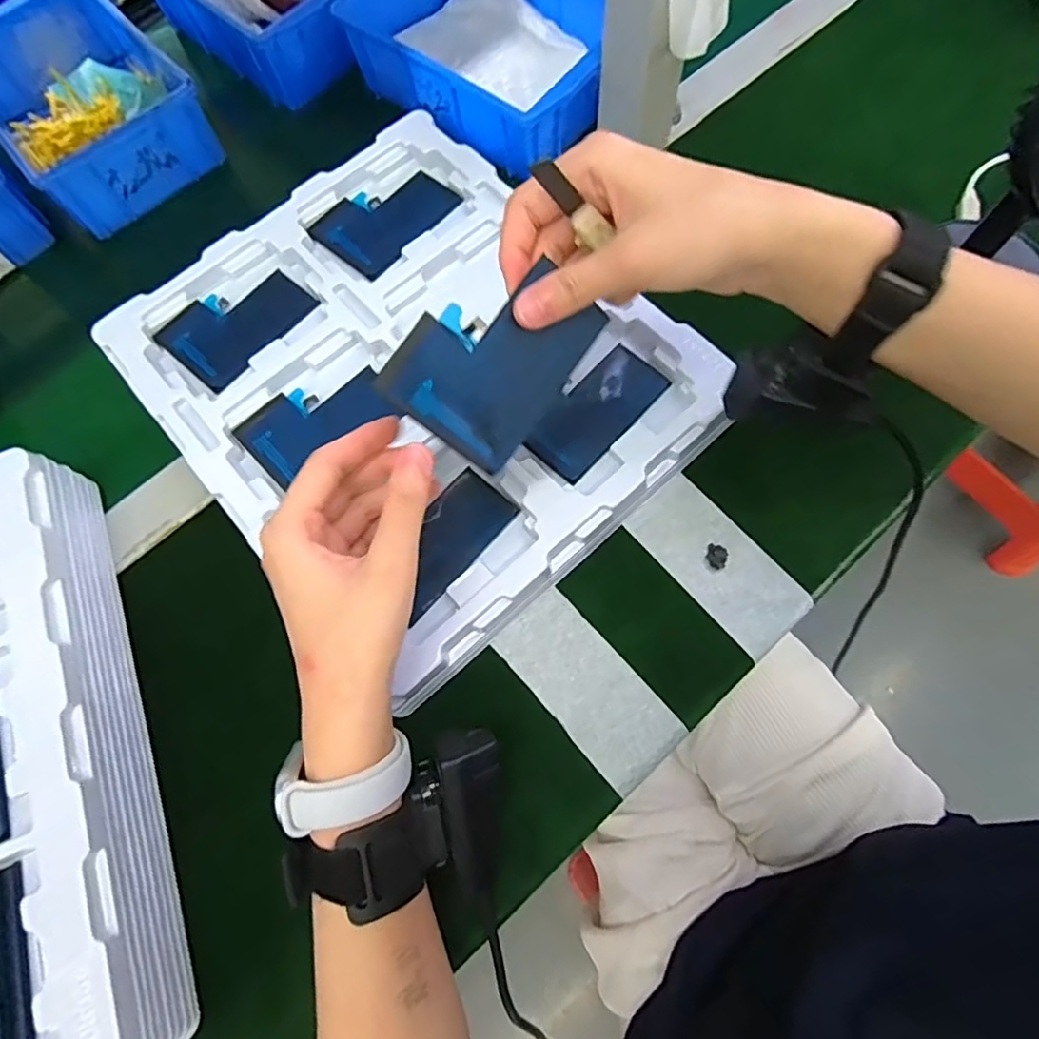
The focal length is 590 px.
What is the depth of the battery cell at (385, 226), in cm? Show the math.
Edges: (337, 256), (429, 175)
Real size ~ 8.6 cm
Size in the image = sqrt((429 - 337)**2 + (256 - 175)**2) = 123 px
Depth = focal length * real size / size in the image = 590 * 8.6 / 123 = 41.3 cm
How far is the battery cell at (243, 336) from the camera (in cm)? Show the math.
Edges: (185, 368), (288, 277)
Real size ~ 9.1 cm
Size in the image = sqrt((288 - 185)**2 + (368 - 277)**2) = 137 px
Depth = focal length * real size / size in the image = 590 * 9.1 / 137 = 39.2 cm
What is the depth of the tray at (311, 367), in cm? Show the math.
Edges: (273, 211), (580, 564)
Real size ~ 29.7 cm
Size in the image = sqrt((580 - 273)**2 + (564 - 211)**2) = 468 px
Depth = focal length * real size / size in the image = 590 * 29.7 / 468 = 37.4 cm
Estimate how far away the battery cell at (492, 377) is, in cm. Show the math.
Edges: (595, 305), (479, 469)
Real size ~ 8.7 cm
Size in the image = sqrt((595 - 479)**2 + (469 - 305)**2) = 201 px
Depth = focal length * real size / size in the image = 590 * 8.7 / 201 = 25.5 cm
